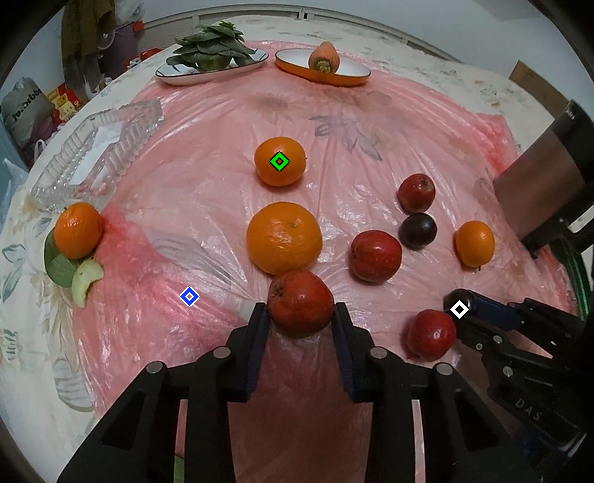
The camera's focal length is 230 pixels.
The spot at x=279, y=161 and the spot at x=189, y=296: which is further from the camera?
The spot at x=279, y=161
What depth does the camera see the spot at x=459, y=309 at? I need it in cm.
~12.3 centimetres
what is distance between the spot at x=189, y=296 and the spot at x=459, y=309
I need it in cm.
~17.1 centimetres
